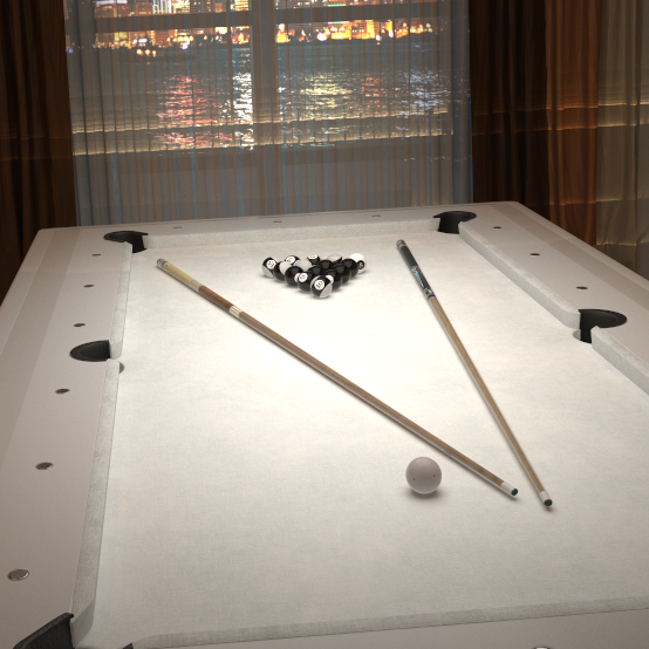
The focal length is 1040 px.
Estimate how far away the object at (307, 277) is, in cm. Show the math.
Opposite edges: (262, 268), (365, 266)
Actual size ≈ 28.0 cm
Size in pixels = √((365 - 262)² + (268 - 266)²) = 103 px
Depth = focal length × actual size / size in pixels = 1040 × 28.0 / 103 = 282.7 cm
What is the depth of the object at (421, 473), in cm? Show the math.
Opposite edges: (423, 456), (423, 495)
Actual size ≈ 6.2 cm
Size in pixels = 495 - 456 = 39 px
Depth = focal length × actual size / size in pixels = 1040 × 6.2 / 39 = 165.3 cm
